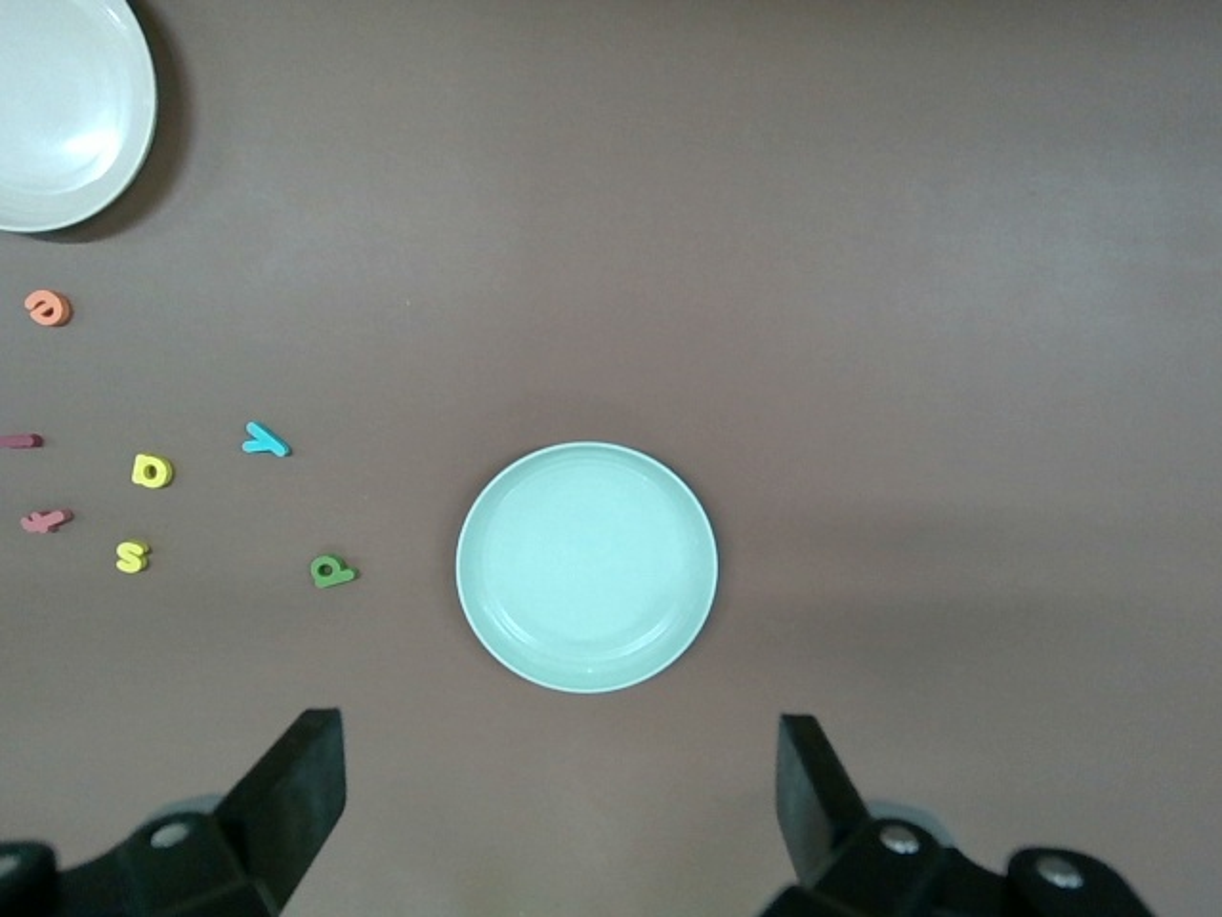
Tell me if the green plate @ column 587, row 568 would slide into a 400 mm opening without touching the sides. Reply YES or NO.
YES.
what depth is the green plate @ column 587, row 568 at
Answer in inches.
23.0 in.
